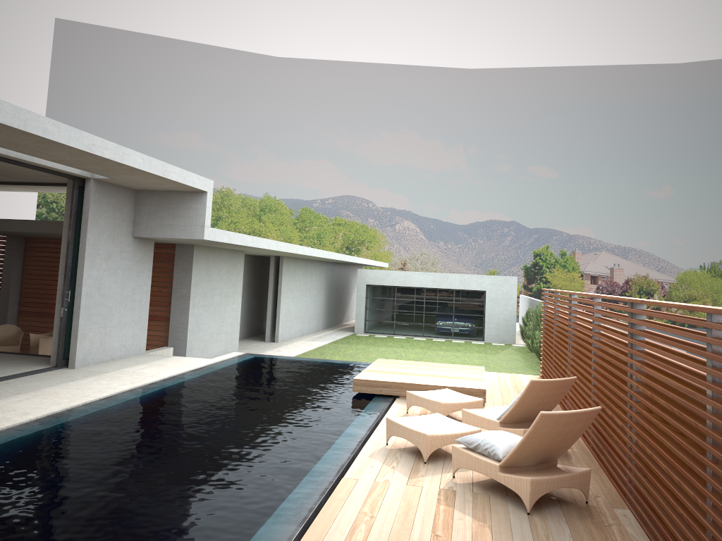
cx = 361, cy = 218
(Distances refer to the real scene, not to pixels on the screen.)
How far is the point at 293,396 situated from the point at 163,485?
409 centimetres

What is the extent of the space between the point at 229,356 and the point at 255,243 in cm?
287

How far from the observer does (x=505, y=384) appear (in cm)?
1113

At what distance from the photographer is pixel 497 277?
85.8ft

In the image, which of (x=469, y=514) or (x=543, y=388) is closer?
(x=469, y=514)

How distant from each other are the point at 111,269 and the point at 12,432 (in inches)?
206

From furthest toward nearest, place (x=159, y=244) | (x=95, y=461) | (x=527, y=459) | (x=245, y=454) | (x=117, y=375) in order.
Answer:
(x=159, y=244)
(x=117, y=375)
(x=245, y=454)
(x=95, y=461)
(x=527, y=459)

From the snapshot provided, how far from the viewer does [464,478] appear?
5.76 meters

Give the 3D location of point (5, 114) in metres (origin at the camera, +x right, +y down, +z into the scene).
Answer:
(-3.89, -1.14, 6.83)

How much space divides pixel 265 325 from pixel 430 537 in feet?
67.8

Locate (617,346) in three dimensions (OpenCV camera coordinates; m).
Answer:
(2.38, 1.19, 5.80)

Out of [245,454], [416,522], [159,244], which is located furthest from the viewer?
[159,244]

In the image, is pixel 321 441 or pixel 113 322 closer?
pixel 321 441

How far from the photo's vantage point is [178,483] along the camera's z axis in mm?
5261

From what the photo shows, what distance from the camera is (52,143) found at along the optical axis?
7789 millimetres

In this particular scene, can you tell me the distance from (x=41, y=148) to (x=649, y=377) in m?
7.61

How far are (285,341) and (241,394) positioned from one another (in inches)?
515

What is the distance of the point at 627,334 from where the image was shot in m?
5.77

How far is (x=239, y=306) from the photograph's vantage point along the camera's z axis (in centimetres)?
1779

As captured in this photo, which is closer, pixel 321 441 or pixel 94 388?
pixel 321 441

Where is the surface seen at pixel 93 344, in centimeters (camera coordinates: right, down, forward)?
(-474, 224, 1103)

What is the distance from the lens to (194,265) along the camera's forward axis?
585 inches

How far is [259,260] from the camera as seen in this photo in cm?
2358
